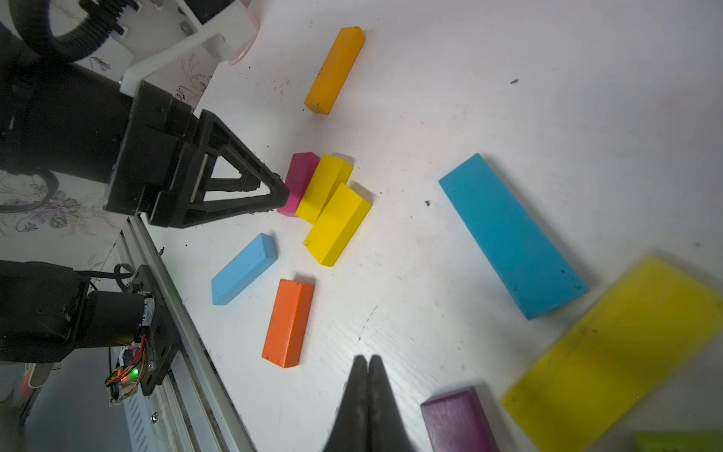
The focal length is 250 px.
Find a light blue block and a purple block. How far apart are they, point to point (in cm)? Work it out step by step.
Light blue block: at (538, 277), depth ≈ 12.6 cm
Purple block: at (455, 419), depth ≈ 12.7 cm
Gap across the image ≈ 7.9 cm
Depth gap = 12.7 − 12.6 = 0.1 cm
Total distance = √(gap across the image² + depth gap²) = √(7.9² + 0.1²) = 7.9 cm
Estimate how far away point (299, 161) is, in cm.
25.4
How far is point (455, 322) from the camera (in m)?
0.151
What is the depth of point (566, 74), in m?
0.158
